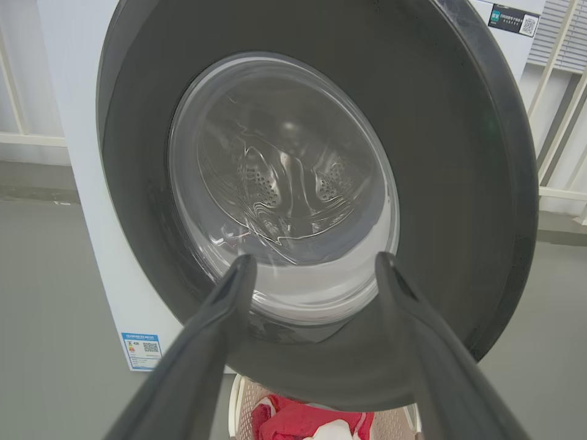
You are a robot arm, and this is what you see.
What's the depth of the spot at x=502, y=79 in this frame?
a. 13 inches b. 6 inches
b
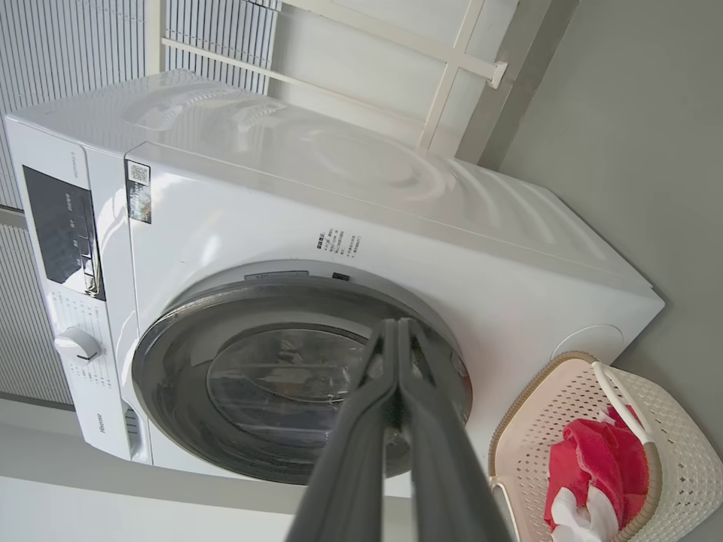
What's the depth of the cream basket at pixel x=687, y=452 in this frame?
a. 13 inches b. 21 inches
a
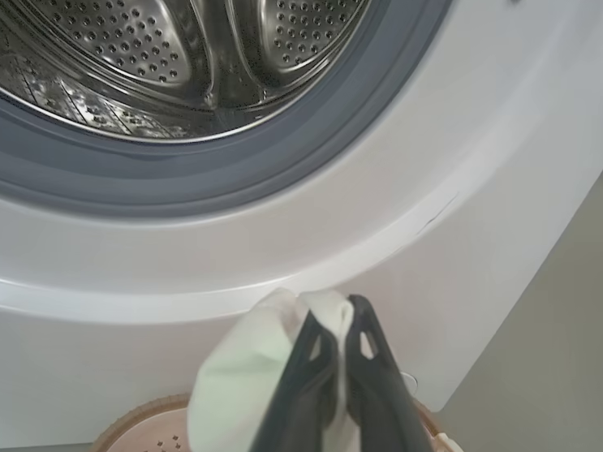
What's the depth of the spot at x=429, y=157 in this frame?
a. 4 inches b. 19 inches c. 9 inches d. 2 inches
c
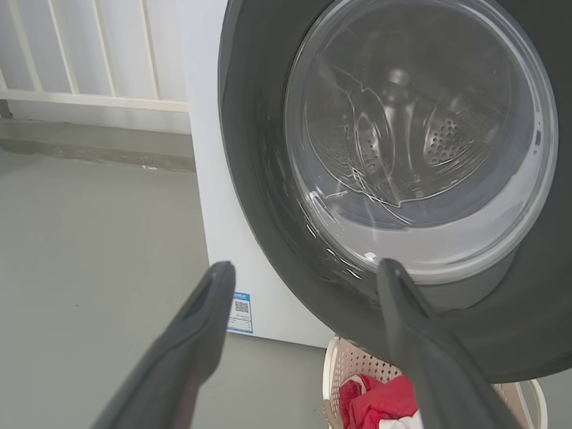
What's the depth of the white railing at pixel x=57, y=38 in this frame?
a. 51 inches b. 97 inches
a
